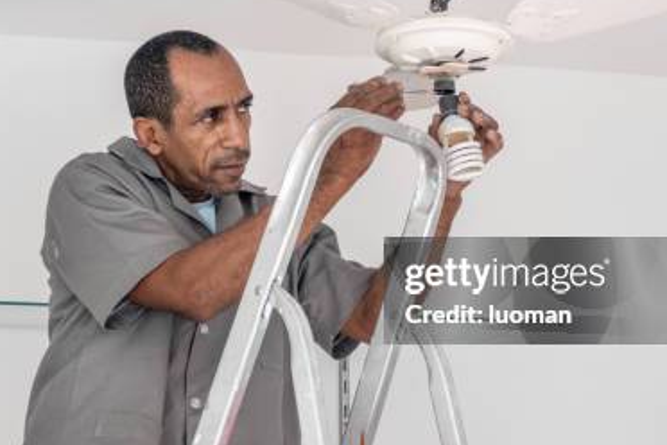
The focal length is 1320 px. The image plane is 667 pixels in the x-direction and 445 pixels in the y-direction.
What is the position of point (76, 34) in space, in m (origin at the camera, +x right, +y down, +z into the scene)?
(-0.53, -0.39, 2.71)

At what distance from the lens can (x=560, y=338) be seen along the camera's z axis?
112 inches

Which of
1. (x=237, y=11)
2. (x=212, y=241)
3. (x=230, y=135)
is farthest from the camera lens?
(x=237, y=11)

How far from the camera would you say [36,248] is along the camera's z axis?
260cm

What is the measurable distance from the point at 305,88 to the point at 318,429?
1676 mm

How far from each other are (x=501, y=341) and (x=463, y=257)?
198 mm

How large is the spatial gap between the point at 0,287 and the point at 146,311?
1110 millimetres

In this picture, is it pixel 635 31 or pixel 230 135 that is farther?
pixel 635 31

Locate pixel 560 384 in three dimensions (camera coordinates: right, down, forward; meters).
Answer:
(0.47, 0.34, 2.80)

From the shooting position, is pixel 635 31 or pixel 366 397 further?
pixel 635 31

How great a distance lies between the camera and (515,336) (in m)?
2.84

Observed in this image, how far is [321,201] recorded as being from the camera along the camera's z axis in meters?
1.36

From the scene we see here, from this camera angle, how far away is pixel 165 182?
164 cm

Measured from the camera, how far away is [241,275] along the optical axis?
4.46 ft

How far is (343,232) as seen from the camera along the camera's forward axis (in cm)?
275

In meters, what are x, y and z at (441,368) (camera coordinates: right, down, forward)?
(0.11, 0.15, 1.40)

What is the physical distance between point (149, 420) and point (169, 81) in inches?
17.2

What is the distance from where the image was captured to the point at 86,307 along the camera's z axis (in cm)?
151

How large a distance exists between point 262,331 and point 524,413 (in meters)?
1.59

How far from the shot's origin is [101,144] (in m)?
2.69

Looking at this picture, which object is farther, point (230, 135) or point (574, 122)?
point (574, 122)

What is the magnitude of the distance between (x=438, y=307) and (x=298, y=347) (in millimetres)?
1684

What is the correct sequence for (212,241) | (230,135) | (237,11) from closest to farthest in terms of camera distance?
(212,241) → (230,135) → (237,11)
